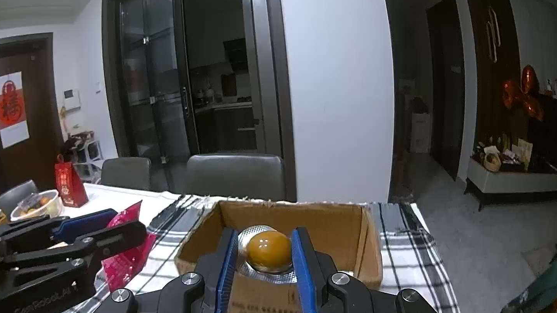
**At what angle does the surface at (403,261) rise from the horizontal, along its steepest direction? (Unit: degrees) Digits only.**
0

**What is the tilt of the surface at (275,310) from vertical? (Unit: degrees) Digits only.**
2

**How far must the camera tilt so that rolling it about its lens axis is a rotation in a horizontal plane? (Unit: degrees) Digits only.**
72

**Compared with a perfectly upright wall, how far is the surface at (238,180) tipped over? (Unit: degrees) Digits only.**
32

